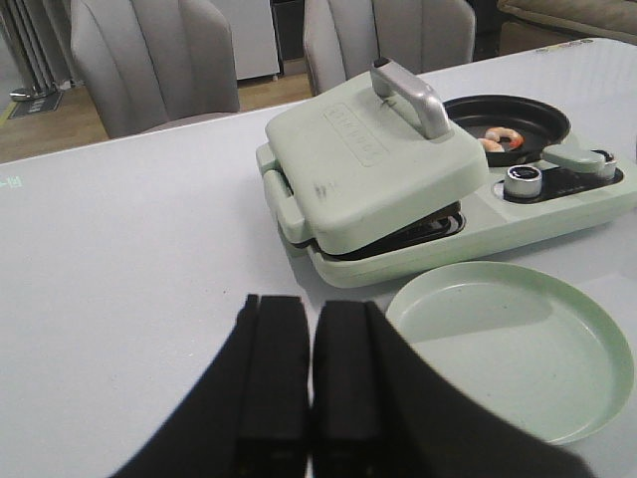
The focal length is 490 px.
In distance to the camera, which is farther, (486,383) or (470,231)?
(470,231)

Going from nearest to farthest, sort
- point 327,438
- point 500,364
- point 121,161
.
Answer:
point 327,438 < point 500,364 < point 121,161

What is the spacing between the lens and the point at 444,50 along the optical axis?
136.1cm

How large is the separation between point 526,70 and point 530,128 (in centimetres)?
39.4

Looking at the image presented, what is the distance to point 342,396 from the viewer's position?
83 mm

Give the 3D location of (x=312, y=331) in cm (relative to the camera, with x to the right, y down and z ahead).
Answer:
(-0.7, 10.3, 43.8)

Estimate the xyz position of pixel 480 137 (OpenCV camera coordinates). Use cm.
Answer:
(19.8, -9.7, 60.2)

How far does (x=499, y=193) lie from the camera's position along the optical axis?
1.594ft

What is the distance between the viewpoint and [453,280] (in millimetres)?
459

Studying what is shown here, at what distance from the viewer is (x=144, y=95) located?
1620 millimetres

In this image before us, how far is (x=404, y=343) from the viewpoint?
0.093m

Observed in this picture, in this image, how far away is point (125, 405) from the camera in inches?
15.58

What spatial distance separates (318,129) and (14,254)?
398mm

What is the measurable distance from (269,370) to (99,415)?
36.9cm

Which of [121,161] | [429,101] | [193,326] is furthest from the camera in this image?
[121,161]

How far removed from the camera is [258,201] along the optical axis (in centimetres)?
63.8

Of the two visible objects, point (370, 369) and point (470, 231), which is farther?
point (470, 231)

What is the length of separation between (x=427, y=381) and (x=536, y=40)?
188.2 cm

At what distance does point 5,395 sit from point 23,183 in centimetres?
43.0

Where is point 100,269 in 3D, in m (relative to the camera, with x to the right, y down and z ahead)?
(-0.245, 0.059, 0.550)

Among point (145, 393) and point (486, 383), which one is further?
point (145, 393)

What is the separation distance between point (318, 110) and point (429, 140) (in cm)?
17.0

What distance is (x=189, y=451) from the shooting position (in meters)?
0.065
